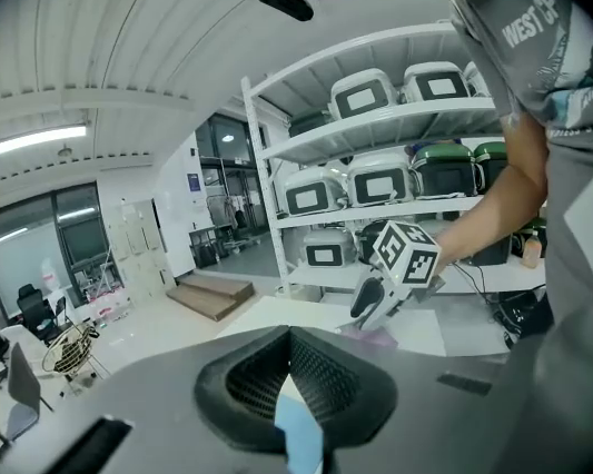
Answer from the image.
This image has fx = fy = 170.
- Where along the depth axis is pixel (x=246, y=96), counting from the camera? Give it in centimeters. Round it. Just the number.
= 86
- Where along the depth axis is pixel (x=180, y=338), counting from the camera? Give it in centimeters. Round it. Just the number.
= 142
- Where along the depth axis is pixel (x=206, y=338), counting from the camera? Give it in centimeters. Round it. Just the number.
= 142
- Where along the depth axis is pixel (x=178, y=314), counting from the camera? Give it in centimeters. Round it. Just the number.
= 190
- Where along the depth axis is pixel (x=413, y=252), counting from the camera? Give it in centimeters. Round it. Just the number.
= 20
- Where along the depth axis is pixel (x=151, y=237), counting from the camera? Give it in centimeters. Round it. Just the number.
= 239
